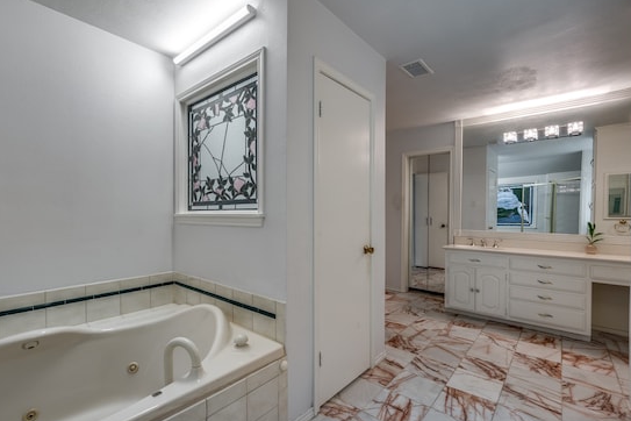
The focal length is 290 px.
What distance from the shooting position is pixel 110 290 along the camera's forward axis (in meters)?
2.01

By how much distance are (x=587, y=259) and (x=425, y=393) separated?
203 centimetres

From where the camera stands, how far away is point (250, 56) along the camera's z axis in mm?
1710

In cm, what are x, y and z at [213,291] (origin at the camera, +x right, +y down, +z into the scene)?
(-73, 57, 199)

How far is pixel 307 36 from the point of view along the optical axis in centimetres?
169

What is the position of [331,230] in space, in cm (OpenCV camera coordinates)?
(10, 13, 186)

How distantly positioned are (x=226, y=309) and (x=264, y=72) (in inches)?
59.4

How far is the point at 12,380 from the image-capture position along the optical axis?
139 centimetres

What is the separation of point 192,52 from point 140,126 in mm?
680

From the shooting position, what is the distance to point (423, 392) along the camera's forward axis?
1.96 metres

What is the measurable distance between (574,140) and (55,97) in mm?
4522

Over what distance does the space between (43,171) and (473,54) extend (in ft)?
10.3

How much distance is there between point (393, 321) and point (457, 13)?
9.27 feet

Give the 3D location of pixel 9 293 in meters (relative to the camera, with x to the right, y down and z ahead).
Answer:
(-1.80, 0.49, 1.62)

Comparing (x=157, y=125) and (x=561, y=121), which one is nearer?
(x=157, y=125)

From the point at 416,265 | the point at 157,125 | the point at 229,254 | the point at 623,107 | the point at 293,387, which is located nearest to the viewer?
the point at 293,387

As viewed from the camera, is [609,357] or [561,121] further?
[561,121]

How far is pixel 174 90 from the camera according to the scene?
2.36 metres

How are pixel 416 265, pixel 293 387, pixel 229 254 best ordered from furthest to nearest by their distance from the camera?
pixel 416 265, pixel 229 254, pixel 293 387

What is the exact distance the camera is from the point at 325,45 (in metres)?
1.83

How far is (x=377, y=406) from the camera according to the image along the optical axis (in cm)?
181

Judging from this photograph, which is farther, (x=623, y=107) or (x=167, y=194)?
(x=623, y=107)

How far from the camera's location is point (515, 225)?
11.2 ft
